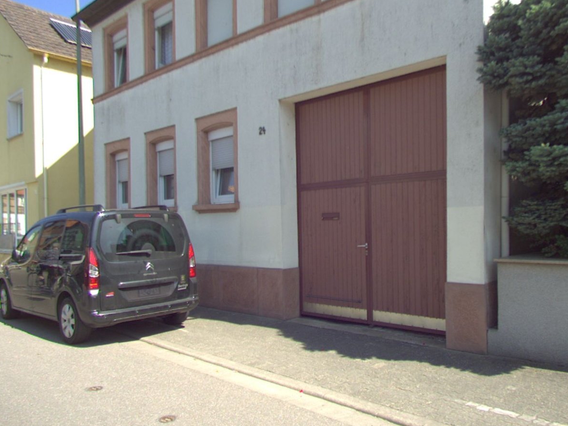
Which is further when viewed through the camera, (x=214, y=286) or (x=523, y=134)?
(x=214, y=286)

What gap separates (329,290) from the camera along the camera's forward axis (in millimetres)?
7289

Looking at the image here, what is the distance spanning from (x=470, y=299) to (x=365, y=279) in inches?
68.9

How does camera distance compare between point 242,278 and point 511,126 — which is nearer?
point 511,126

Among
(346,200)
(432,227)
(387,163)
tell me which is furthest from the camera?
(346,200)

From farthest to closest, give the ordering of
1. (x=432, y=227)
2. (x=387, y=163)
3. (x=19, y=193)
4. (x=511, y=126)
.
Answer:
(x=19, y=193), (x=387, y=163), (x=432, y=227), (x=511, y=126)

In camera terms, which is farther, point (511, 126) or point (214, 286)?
point (214, 286)

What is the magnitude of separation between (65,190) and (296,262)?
1021 centimetres

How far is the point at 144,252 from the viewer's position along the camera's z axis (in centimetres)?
662

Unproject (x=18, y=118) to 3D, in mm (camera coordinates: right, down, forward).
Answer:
(-8923, -3079, 16473)

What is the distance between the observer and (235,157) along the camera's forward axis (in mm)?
8633

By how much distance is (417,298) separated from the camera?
620cm

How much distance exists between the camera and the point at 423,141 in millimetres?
6243

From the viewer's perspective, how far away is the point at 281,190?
7.56 metres

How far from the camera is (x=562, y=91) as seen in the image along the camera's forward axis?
478 centimetres

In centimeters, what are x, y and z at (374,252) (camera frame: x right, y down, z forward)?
(129, 54, 674)

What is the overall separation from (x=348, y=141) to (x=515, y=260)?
295cm

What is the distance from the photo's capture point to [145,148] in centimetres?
1050

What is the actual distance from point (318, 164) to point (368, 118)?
43.4 inches

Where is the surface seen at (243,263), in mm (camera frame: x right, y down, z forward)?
(-686, 841, 8154)

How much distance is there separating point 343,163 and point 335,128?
1.71ft

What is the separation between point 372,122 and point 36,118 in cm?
1166

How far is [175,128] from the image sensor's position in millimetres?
9701
